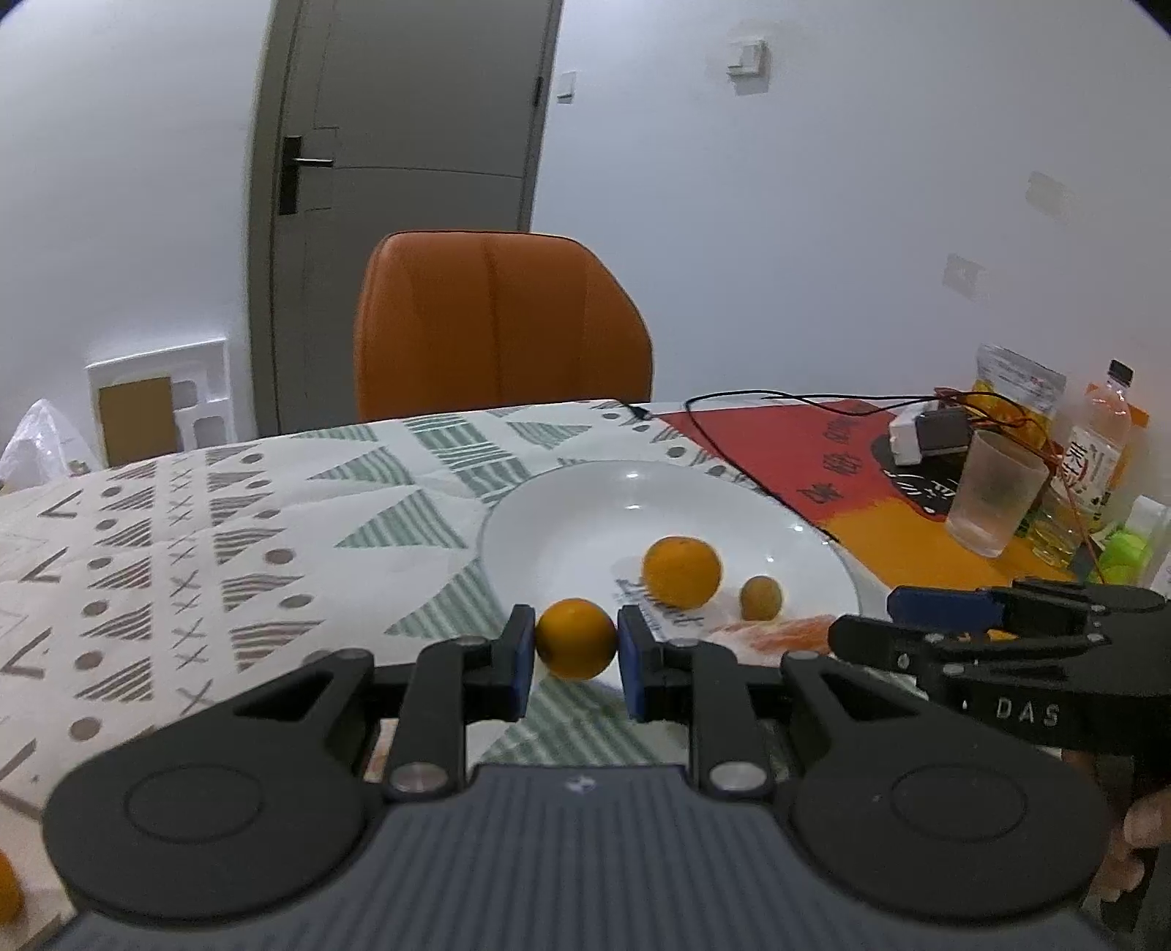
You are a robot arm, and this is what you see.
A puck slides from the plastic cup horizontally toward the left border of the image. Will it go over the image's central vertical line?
Yes.

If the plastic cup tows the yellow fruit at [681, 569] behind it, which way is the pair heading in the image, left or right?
Right.

